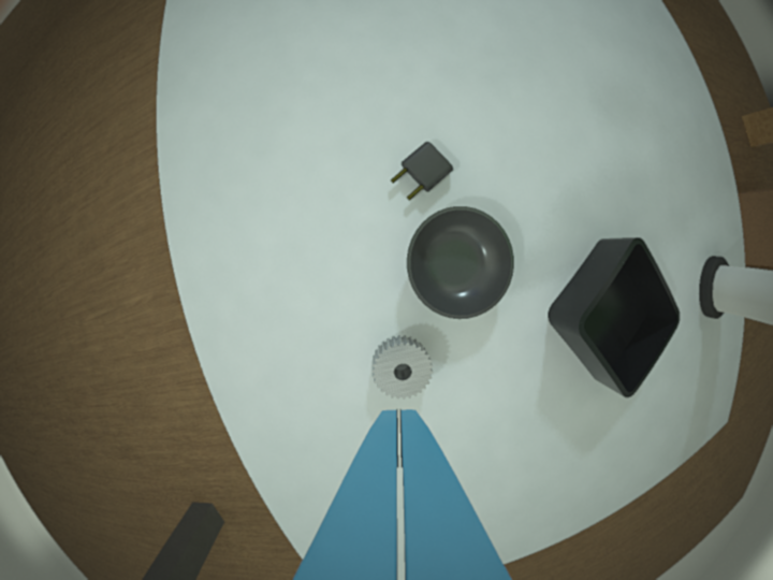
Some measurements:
What is the lateral distance, with direction, from the gripper tips to the bin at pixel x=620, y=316? [metres] Positive means right.
0.239
Distance of the spot at pixel x=525, y=375 from the gripper fingertips? [metres]
0.174
Which is closer to the manipulator's fingertips, the charger or the gear?
gear
What would it take, sideways and vertically, for the arm to point at the bowl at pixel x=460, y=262? [metres] Positive means right and up.
[0.051, 0.066]
How far ahead of your fingertips is the bowl, counting only the way the gripper faces? [metres]
0.116
How long is a straight line from the fingertips to the spot at pixel x=449, y=368? [metres]
0.124
If I'm looking through this camera, how far away is the bin? [metres]
0.265
Along the approach axis, how far is the spot at pixel x=566, y=405 ahead of the jaws? [metres]
0.117
